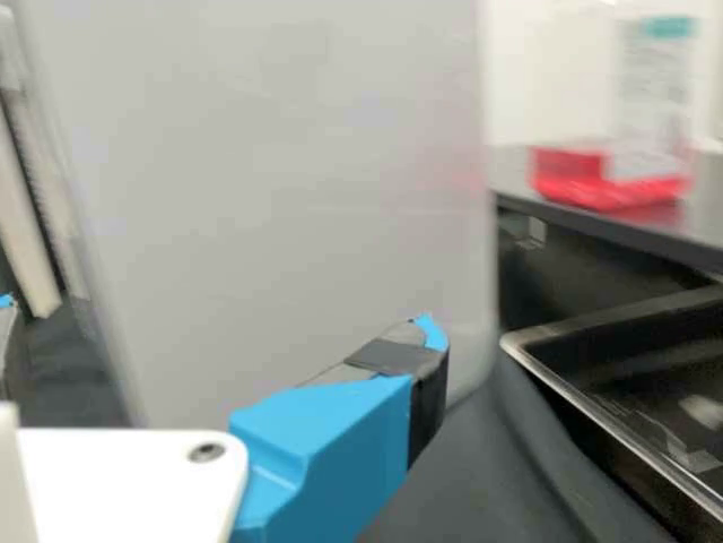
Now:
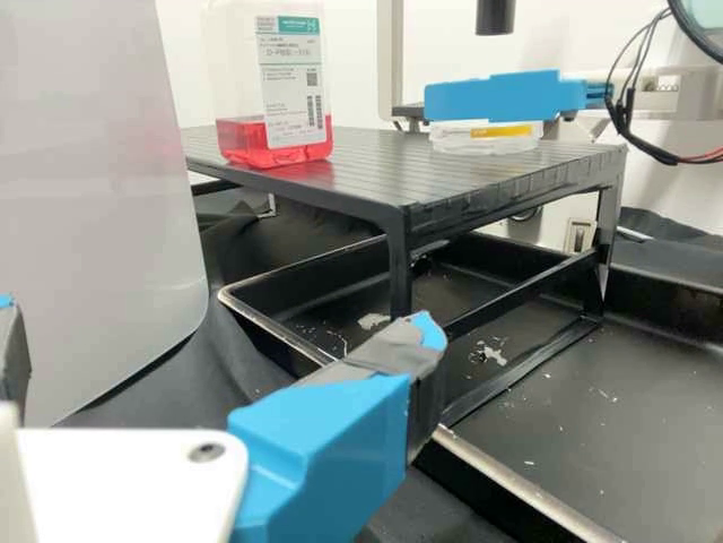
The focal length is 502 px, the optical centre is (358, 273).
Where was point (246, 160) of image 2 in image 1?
[569, 193]
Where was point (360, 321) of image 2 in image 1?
[691, 407]
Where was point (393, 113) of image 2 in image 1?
out of view
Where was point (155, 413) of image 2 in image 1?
[439, 479]
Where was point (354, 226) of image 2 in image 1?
[650, 269]
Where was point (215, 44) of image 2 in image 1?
[546, 60]
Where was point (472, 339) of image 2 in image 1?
out of view
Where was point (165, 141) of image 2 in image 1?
[473, 173]
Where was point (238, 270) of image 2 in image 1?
[511, 312]
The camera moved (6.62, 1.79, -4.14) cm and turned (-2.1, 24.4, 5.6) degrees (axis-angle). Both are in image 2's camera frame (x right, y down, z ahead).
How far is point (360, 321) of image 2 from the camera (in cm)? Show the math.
In image 1: (691, 407)
Lens distortion: too large to triangulate
Estimated depth ≈ 45.3 cm
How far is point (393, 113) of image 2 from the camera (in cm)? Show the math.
In image 1: out of view, so can't triangulate
Estimated depth ≈ 58.4 cm
